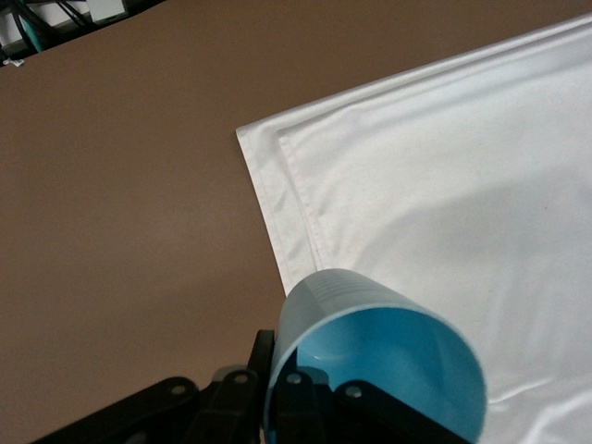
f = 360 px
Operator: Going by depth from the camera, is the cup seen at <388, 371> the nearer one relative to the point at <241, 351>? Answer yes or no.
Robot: yes
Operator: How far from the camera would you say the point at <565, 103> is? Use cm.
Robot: 35.6 cm
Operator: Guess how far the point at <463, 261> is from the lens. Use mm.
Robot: 381 mm
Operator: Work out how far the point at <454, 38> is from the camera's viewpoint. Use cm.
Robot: 36.0 cm
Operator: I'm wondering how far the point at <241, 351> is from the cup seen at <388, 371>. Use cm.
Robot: 26.1 cm
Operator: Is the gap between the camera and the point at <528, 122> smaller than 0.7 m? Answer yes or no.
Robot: yes
